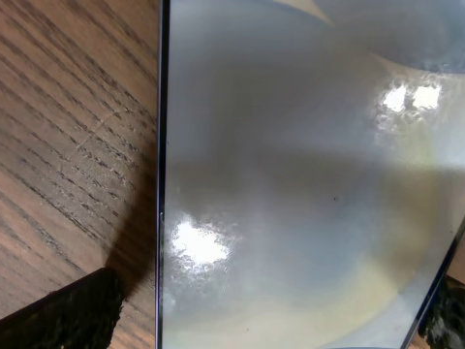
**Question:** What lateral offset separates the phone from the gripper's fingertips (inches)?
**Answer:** 0.7 to the right

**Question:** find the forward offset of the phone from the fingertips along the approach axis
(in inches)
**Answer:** 0.2

